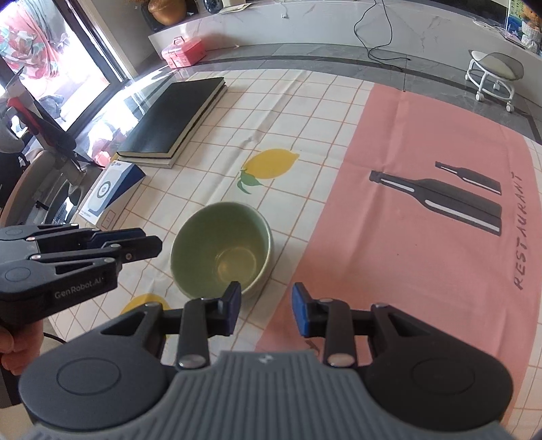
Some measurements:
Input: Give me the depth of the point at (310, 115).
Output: 13.6 inches.
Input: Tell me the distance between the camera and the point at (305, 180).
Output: 11.5 inches.
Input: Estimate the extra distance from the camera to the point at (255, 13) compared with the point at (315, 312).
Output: 43.2 inches.
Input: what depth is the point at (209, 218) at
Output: 9.6 inches.
